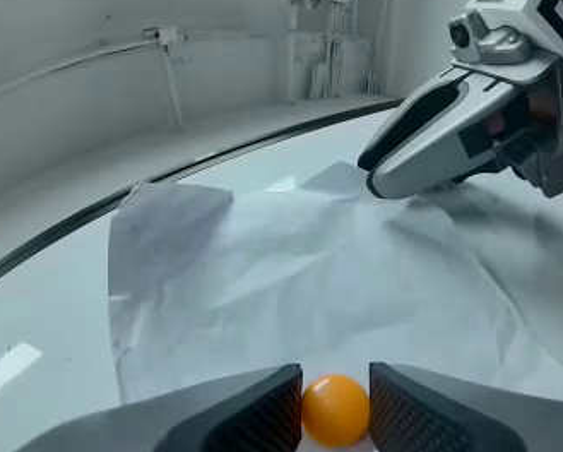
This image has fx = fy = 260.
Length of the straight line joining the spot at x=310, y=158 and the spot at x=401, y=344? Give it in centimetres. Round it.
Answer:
18 cm
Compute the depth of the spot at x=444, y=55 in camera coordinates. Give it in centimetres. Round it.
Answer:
153 cm
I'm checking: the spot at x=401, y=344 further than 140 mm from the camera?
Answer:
no
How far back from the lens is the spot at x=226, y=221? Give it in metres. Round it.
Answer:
0.17 m
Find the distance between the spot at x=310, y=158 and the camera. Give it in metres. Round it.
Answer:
0.24 m
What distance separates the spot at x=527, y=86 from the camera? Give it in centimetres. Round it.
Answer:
8 cm
